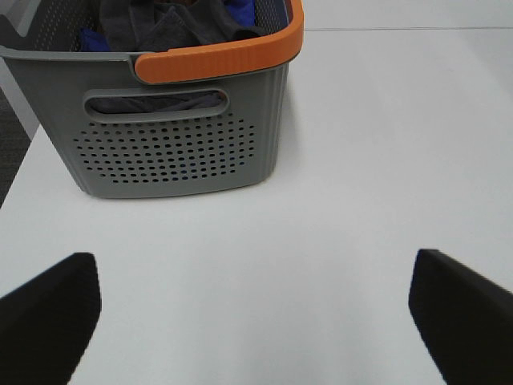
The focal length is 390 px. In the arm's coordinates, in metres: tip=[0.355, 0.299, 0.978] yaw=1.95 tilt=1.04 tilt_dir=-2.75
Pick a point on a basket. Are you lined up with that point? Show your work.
Basket: at (180, 153)
Spot straight below the gripper: below the image
Error right in the image ~ -0.070 m
Error up in the image ~ 0.210 m
Image right, in the arm's axes = (cos(yaw), sin(yaw)) = (cos(1.95), sin(1.95)) = (-0.370, 0.929)
Image up, in the arm's axes = (-sin(yaw), cos(yaw)) = (-0.929, -0.370)
Move = error right * image right + error up * image up = -0.070 * (-0.370, 0.929) + 0.210 * (-0.929, -0.370) = (-0.169, -0.143) m
Target = tip + move = (0.355, 0.299) + (-0.169, -0.143) = (0.186, 0.156) m
Distance to move = sqrt((-0.169)**2 + (-0.143)**2) = 0.221 m
Lined up (within 0.02 m)? 0.221 >= 0.02, so no
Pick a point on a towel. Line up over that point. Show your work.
Towel: at (161, 27)
Spot straight below the gripper: below the image
Error right in the image ~ -0.105 m
Error up in the image ~ 0.368 m
Image right, in the arm's axes = (cos(yaw), sin(yaw)) = (cos(1.95), sin(1.95)) = (-0.370, 0.929)
Image up, in the arm's axes = (-sin(yaw), cos(yaw)) = (-0.929, -0.370)
Move = error right * image right + error up * image up = -0.105 * (-0.370, 0.929) + 0.368 * (-0.929, -0.370) = (-0.303, -0.234) m
Target = tip + move = (0.355, 0.299) + (-0.303, -0.234) = (0.052, 0.065) m
Distance to move = sqrt((-0.303)**2 + (-0.234)**2) = 0.383 m
Lined up before the move (within 0.02 m)? 0.383 >= 0.02, so no
